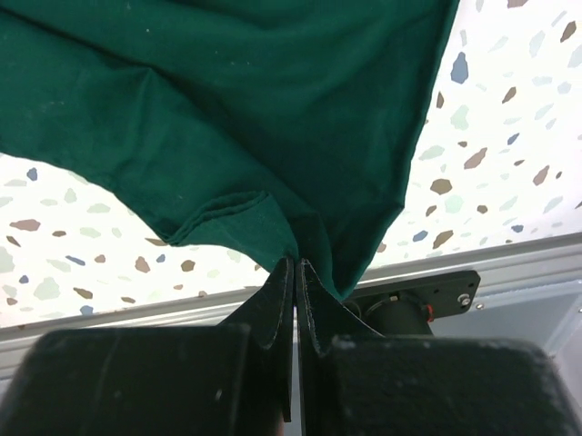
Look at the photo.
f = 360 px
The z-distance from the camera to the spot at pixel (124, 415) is 29 millimeters.
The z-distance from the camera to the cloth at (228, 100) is 231 millimeters.
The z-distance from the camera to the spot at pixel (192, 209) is 249 millimeters.
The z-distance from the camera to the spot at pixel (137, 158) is 234 millimeters.
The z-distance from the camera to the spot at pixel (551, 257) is 395 millimeters.
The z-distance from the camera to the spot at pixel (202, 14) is 194 millimeters.
